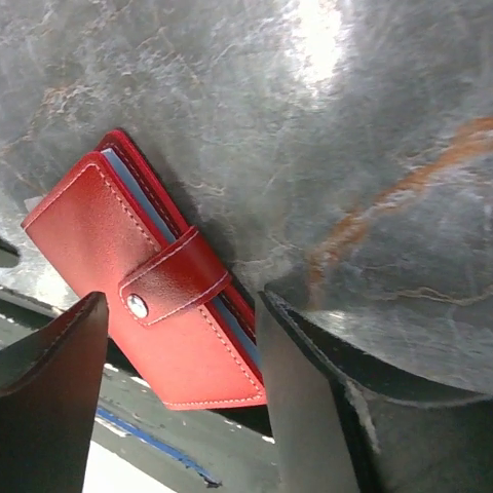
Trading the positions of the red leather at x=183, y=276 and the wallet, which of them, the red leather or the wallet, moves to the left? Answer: the red leather
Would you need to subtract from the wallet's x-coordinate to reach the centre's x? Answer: no
